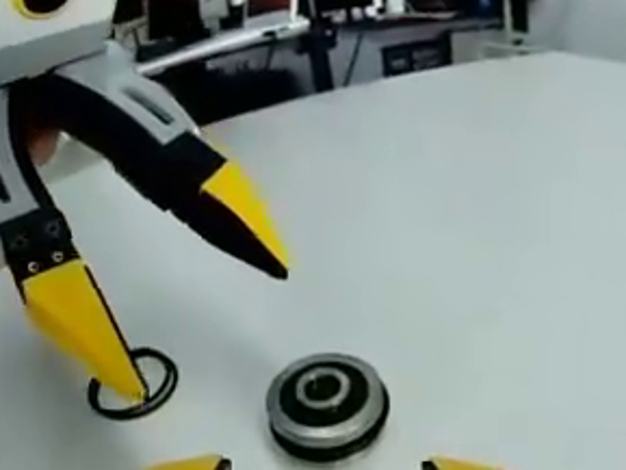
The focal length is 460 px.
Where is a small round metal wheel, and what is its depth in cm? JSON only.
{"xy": [330, 401], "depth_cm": 14.5}
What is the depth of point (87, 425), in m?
0.165
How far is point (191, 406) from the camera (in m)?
0.172
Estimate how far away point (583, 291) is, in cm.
19.7
